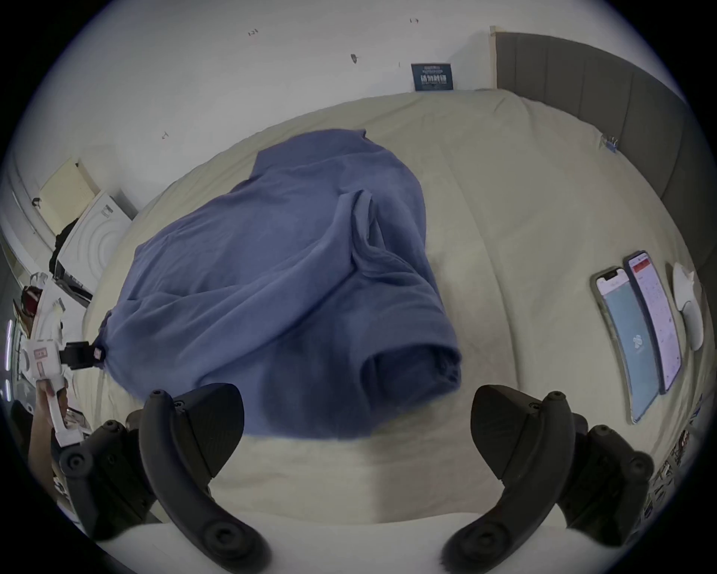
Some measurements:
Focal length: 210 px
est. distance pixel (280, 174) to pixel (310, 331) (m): 0.210
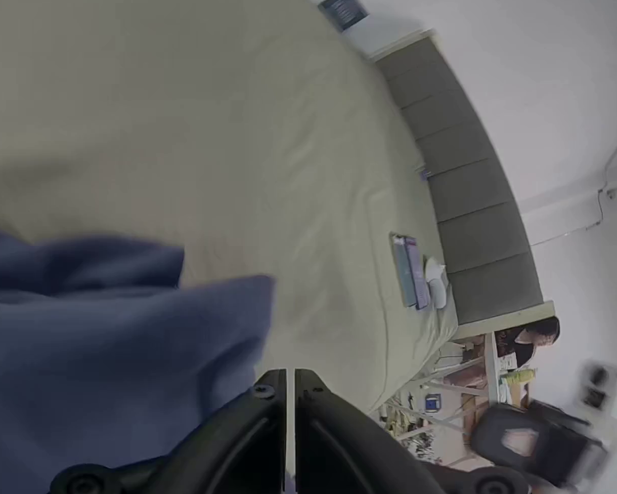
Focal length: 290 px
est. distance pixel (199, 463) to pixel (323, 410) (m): 0.038
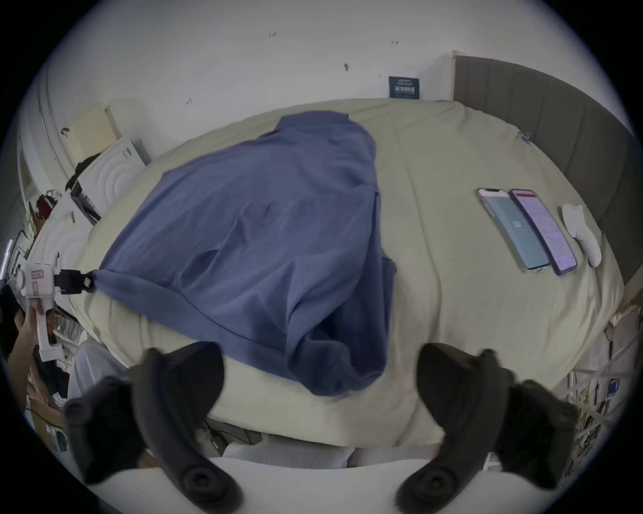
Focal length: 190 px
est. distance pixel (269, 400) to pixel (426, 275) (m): 0.175
